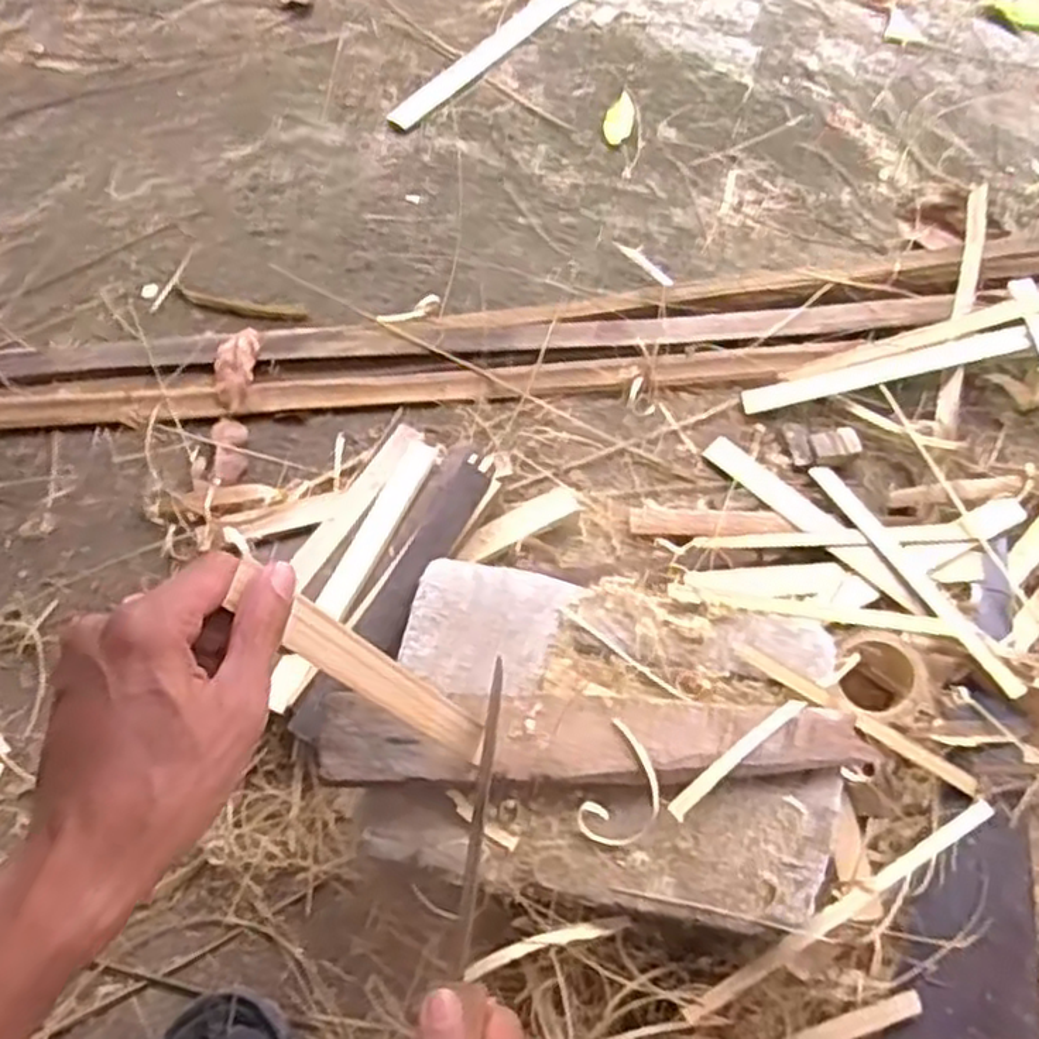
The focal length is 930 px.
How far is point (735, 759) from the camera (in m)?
0.551
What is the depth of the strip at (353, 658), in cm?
45.4
